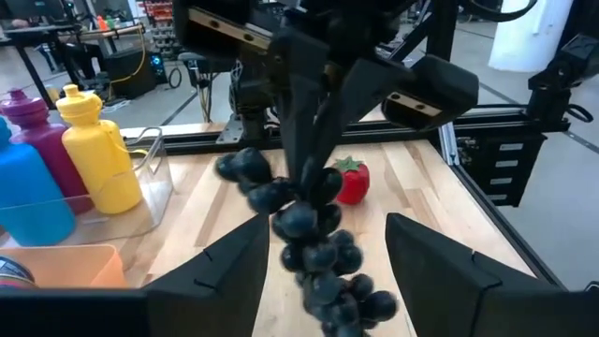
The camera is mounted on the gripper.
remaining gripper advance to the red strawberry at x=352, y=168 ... 31.6 cm
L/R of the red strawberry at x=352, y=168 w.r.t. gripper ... Right
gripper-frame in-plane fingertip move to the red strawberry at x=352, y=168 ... Right: 6.1 cm; down: 9.1 cm
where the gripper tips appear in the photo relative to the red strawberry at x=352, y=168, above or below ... Below
